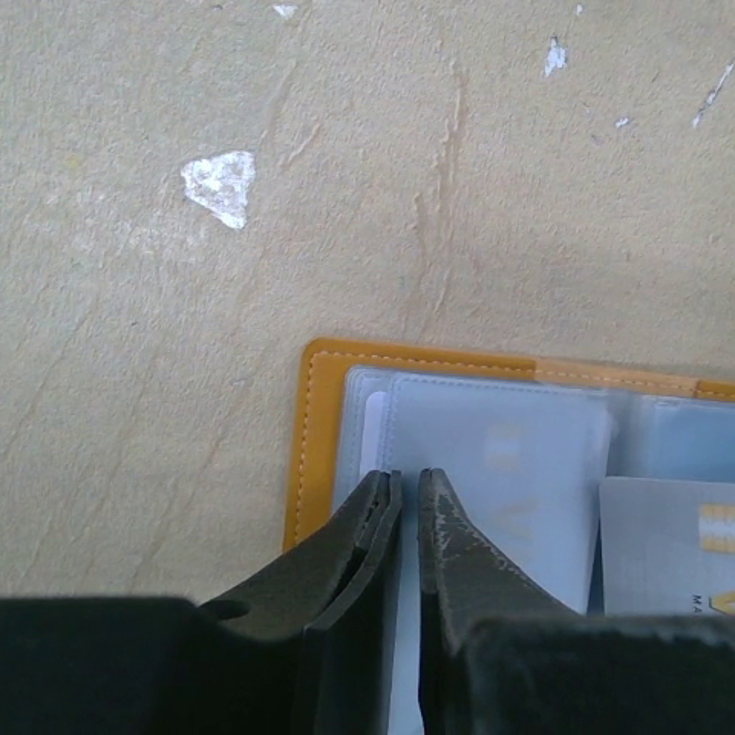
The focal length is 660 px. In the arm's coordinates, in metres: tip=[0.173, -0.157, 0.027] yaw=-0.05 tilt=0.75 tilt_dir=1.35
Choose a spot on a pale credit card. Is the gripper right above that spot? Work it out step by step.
Pale credit card: at (718, 550)
Going straight down, the gripper lands at: (400, 466)
Gap right in the picture ≈ 0.068 m
Gap up in the picture ≈ -0.013 m
Picture right, in the arm's axes = (cos(yaw), sin(yaw)) = (cos(-0.05), sin(-0.05)) = (0.999, -0.050)
Picture up, in the arm's axes = (-sin(yaw), cos(yaw)) = (0.050, 0.999)
Move = gap right · picture right + gap up · picture up = 0.068 · (0.999, -0.050) + (-0.013) · (0.050, 0.999) = (0.067, -0.016) m
New position = tip + move = (0.173, -0.157) + (0.067, -0.016) = (0.240, -0.173) m
Distance to move = √(0.067² + (-0.016)²) = 0.069 m
Lined up (within 0.02 m)? 0.069 ≥ 0.02, so no
